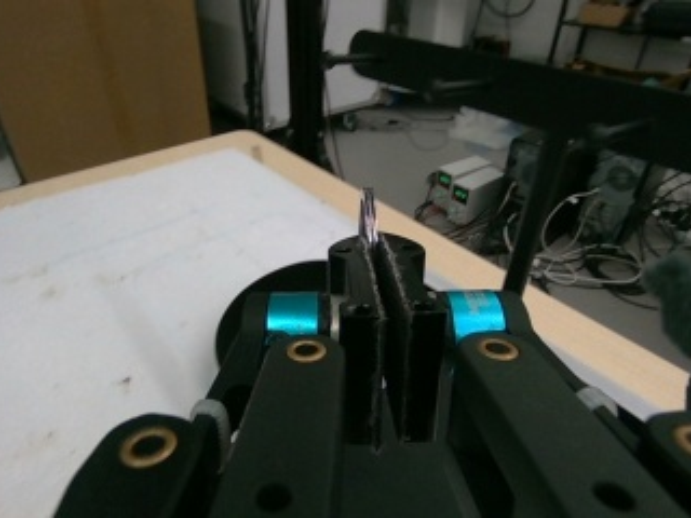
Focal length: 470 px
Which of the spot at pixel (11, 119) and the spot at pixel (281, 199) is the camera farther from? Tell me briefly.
The spot at pixel (11, 119).
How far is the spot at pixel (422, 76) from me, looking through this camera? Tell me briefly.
Estimated at 235 mm.
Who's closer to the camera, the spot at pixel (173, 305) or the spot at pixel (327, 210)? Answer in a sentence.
The spot at pixel (173, 305) is closer.
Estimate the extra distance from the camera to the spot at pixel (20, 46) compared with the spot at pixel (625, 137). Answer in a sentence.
The spot at pixel (20, 46) is 1261 mm farther back.
